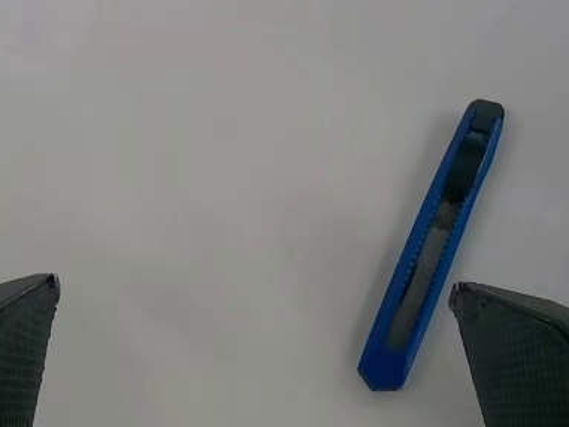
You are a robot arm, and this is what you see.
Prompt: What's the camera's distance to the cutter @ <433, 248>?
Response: ~20.9 centimeters

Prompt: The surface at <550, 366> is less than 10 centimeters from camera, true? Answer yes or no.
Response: yes

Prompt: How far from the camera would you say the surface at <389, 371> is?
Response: ~18.3 centimeters

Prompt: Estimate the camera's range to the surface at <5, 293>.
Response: ~8.3 centimeters

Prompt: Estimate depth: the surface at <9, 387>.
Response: ~7.4 centimeters

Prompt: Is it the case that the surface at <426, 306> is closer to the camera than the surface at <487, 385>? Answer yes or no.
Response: no

